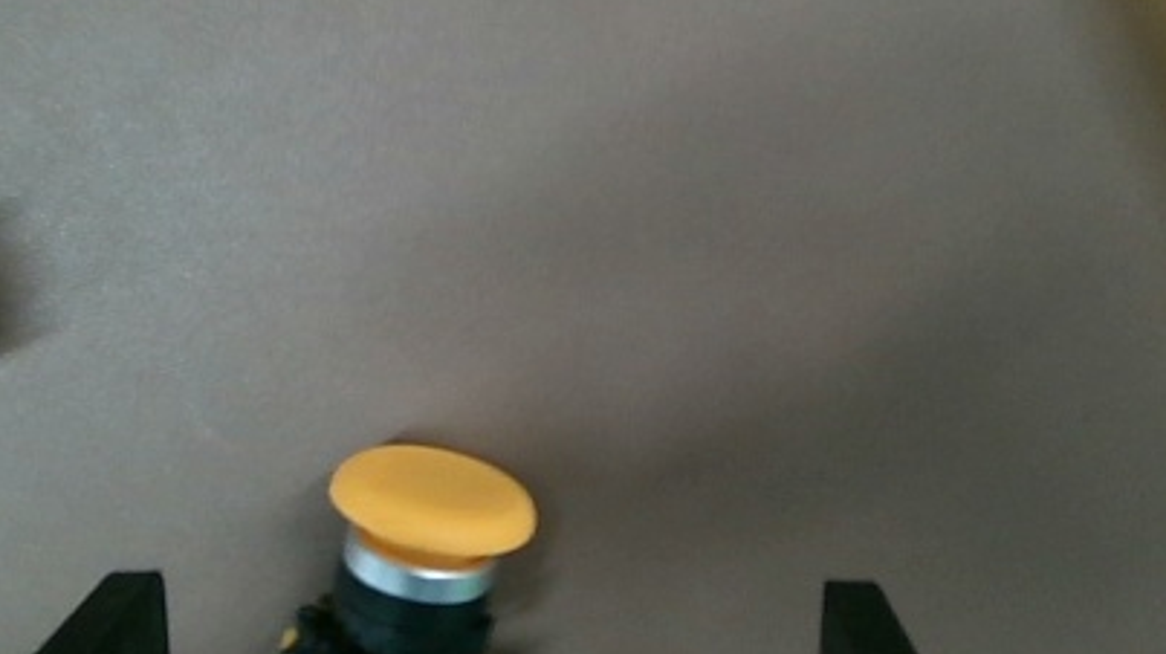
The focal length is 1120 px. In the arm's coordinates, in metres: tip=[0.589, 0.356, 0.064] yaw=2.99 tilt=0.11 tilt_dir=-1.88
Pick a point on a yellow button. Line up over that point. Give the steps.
Yellow button: pixel (441, 507)
Going straight down, the gripper lands at: (515, 525)
Offset right in the picture ≈ -0.014 m
Offset up in the picture ≈ 0.003 m
Picture right, in the arm's axes = (cos(yaw), sin(yaw)) = (cos(2.99), sin(2.99)) = (-0.989, 0.151)
Picture up, in the arm's axes = (-sin(yaw), cos(yaw)) = (-0.151, -0.989)
Move = offset right × picture right + offset up × picture up = -0.014 × (-0.989, 0.151) + 0.003 × (-0.151, -0.989) = (0.013, -0.005) m
New position = tip + move = (0.589, 0.356) + (0.013, -0.005) = (0.602, 0.351) m
Distance to move = √(0.013² + (-0.005)²) = 0.014 m
Lined up before the move (within 0.02 m)? 0.014 < 0.02, so yes
